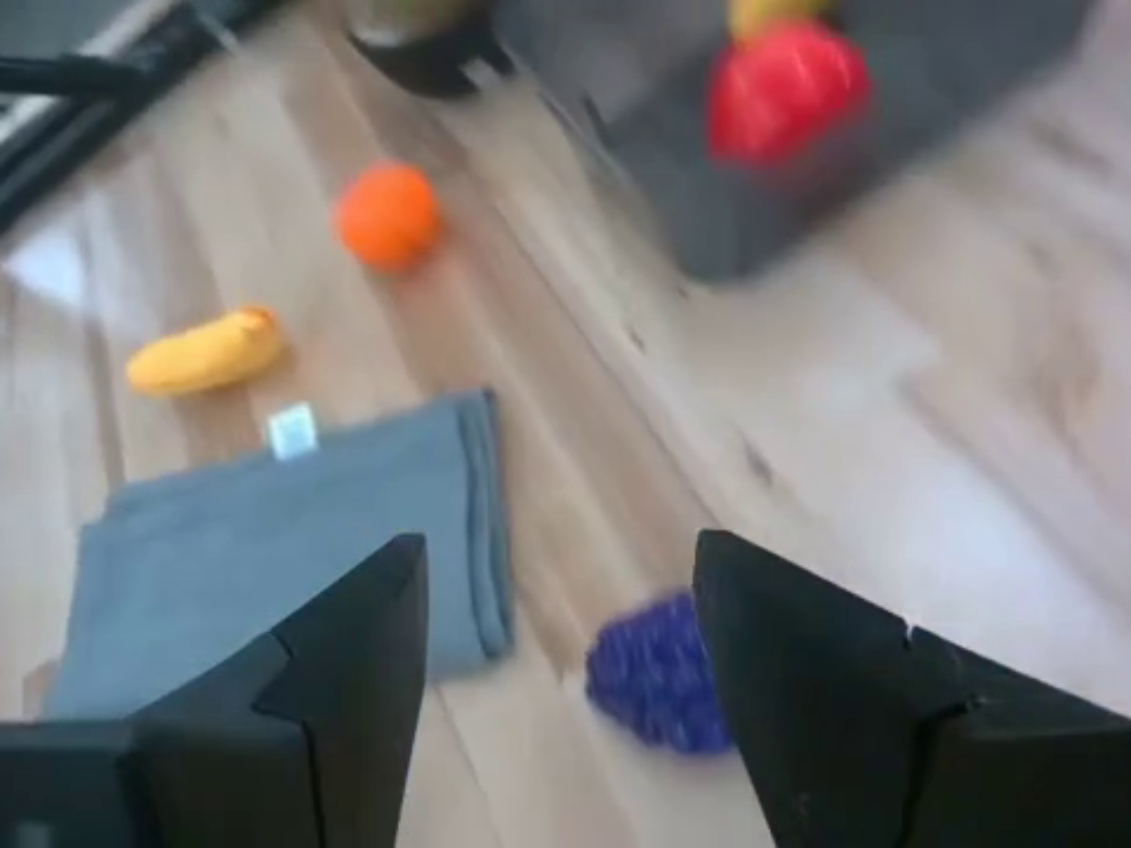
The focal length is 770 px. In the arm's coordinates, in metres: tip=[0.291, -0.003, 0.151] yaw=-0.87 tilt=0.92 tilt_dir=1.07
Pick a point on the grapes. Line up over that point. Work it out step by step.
Grapes: at (665, 672)
Going straight down, the gripper lands at: (748, 704)
Gap right in the picture ≈ -0.017 m
Gap up in the picture ≈ 0.005 m
Picture right, in the arm's axes = (cos(yaw), sin(yaw)) = (cos(-0.87), sin(-0.87)) = (0.645, -0.764)
Picture up, in the arm's axes = (-sin(yaw), cos(yaw)) = (0.764, 0.645)
Move = gap right · picture right + gap up · picture up = -0.017 · (0.645, -0.764) + 0.005 · (0.764, 0.645) = (-0.007, 0.016) m
Goal = tip + move = (0.291, -0.003) + (-0.007, 0.016) = (0.284, 0.013) m
Length of the move = √((-0.007)² + 0.016²) = 0.017 m
Lined up before moving (within 0.02 m)? 0.017 < 0.02, so yes
